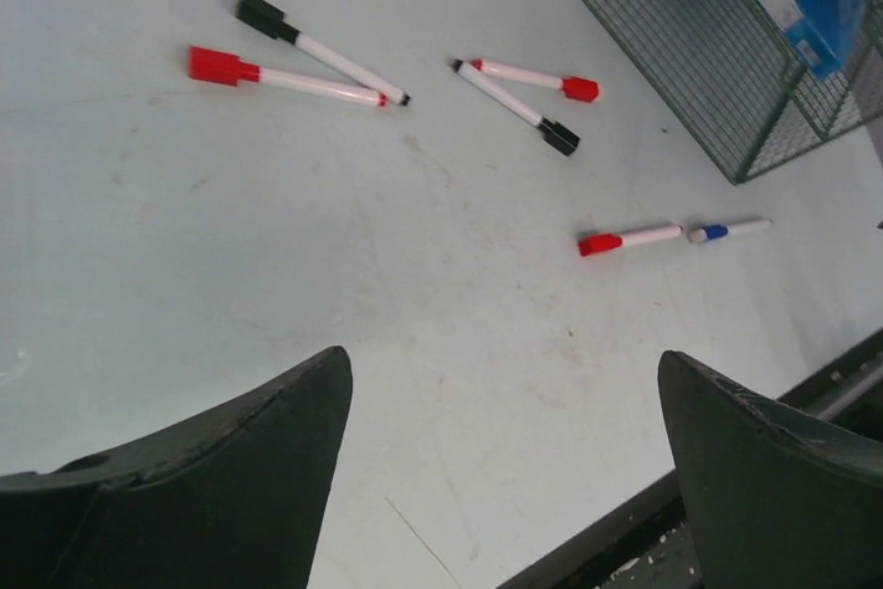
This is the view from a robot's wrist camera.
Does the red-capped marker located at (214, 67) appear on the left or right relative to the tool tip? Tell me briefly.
Compared with the jaws, the red-capped marker located at (214, 67) is off to the left.
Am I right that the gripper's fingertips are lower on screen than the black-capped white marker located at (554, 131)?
Yep.
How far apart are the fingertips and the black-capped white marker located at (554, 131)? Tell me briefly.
The distance separating the black-capped white marker located at (554, 131) from the fingertips is 27.5 centimetres.
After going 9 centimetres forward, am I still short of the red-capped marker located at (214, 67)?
Yep.
